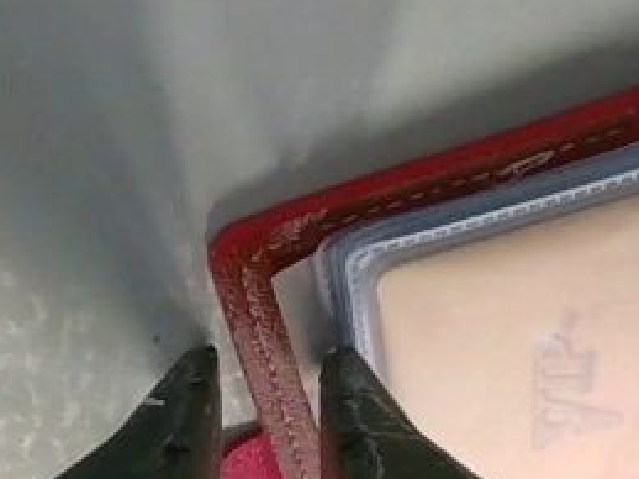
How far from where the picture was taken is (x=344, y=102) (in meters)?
0.130

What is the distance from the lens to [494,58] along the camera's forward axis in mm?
134

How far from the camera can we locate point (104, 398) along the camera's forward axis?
14.9 centimetres

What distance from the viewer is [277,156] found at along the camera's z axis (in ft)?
0.433

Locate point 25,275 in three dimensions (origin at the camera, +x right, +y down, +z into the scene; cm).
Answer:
(-3.6, 0.4, 13.0)

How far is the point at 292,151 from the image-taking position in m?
0.132

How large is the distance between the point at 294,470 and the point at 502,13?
7.9 centimetres

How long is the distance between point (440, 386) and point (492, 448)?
0.068 ft

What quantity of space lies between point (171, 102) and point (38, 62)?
0.016 m

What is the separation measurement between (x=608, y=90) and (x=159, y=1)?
0.211 feet

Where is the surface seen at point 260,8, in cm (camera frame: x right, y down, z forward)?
(-0.7, -2.6, 11.8)

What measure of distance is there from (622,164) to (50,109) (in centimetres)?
7.5

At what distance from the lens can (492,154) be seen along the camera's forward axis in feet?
0.461

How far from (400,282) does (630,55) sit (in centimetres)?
4.3

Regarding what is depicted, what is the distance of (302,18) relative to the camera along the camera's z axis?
0.120 m

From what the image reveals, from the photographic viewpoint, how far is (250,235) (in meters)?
0.136

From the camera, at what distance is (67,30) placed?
0.365 feet

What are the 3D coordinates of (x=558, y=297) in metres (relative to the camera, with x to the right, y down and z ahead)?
(0.034, 0.008, 0.153)
